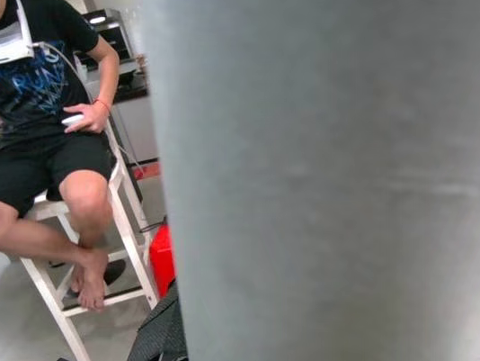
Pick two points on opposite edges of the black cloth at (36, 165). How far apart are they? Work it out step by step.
Real size: about 18.5 cm
Endpoints: (26, 141), (51, 199)
Size in the image = sqrt((51 - 26)^2 + (199 - 141)^2) = 63 px
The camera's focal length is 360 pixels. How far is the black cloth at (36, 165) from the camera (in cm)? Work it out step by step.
Distance = focal length * real size / size in the image = 360 * 18.5 / 63 = 105.7 cm
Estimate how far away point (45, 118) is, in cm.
105.9
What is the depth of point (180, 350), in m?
0.064
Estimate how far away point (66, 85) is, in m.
1.079
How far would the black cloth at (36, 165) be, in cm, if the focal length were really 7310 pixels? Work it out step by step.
Distance = focal length * real size / size in the image = 7310 * 18.5 / 63 = 2146.6 cm
